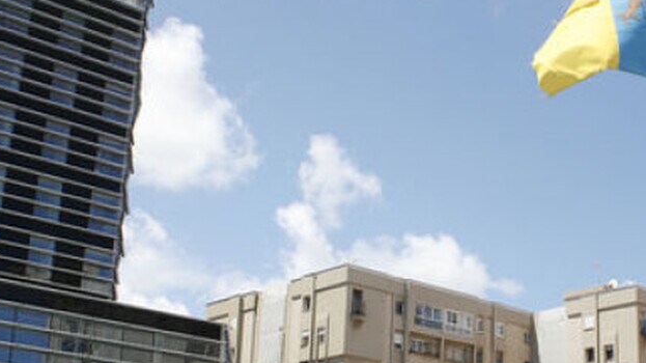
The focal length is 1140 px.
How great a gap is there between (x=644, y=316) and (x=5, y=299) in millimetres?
35112

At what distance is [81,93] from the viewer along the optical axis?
68.6 metres

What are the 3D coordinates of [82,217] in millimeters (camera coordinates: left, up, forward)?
(13611, -2064, 66761)

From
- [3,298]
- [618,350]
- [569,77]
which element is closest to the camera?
[569,77]

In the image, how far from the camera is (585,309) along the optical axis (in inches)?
2646

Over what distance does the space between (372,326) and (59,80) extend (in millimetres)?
23447

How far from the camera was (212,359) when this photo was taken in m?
58.5

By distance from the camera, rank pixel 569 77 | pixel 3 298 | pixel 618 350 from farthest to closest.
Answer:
1. pixel 618 350
2. pixel 3 298
3. pixel 569 77

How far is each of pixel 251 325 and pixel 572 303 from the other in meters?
19.5

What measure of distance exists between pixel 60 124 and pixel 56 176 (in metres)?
3.22

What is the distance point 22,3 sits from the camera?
224ft

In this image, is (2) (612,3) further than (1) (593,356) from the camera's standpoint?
No

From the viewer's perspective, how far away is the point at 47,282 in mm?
63486

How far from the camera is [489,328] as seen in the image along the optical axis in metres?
67.9

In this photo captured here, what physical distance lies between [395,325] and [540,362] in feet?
42.6

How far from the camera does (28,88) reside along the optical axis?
66.5 m

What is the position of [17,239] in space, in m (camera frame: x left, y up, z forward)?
(16.65, -3.18, 64.56)

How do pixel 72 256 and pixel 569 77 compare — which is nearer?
pixel 569 77

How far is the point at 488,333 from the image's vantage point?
67.8 meters

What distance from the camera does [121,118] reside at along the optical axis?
69.4 metres

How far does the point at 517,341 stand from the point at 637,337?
8.30 m

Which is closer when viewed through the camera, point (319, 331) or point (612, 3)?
point (612, 3)

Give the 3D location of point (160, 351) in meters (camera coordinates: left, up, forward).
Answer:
(7.94, -8.35, 57.00)
